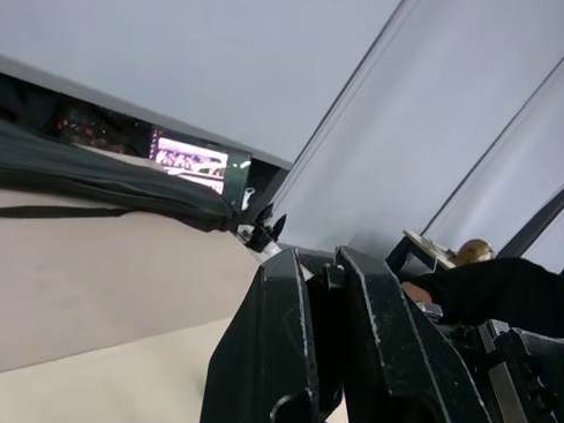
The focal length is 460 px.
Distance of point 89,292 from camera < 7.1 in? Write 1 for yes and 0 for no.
0
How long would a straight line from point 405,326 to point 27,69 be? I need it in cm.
83.7
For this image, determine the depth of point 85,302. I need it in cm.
39.6
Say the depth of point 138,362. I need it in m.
0.368
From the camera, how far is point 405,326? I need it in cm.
6.7
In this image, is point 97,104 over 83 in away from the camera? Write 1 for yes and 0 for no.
0
